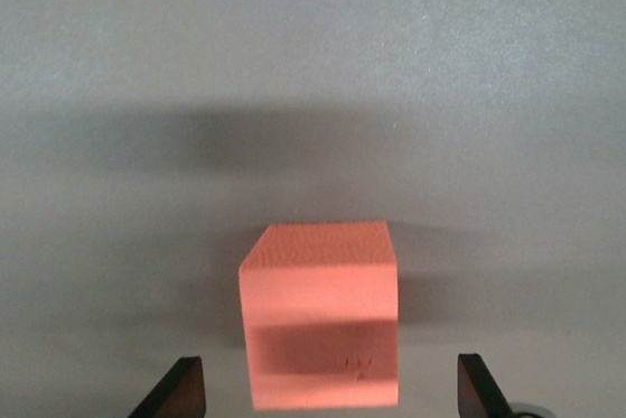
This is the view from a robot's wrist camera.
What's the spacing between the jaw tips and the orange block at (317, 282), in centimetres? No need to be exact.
4 cm
